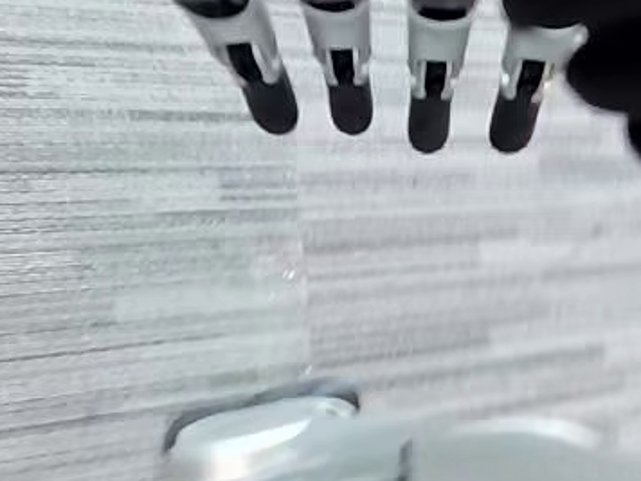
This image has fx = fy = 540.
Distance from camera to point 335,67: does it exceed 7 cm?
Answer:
Yep.
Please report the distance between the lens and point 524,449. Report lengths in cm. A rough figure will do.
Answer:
Its depth is about 22 cm.
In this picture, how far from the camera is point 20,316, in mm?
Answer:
About 554 mm from the camera.
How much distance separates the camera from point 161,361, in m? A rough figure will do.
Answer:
Around 0.56 m.
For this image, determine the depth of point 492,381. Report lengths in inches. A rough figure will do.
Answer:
24 in or so.
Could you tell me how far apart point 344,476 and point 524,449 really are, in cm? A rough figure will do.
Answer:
I'd say 11 cm.
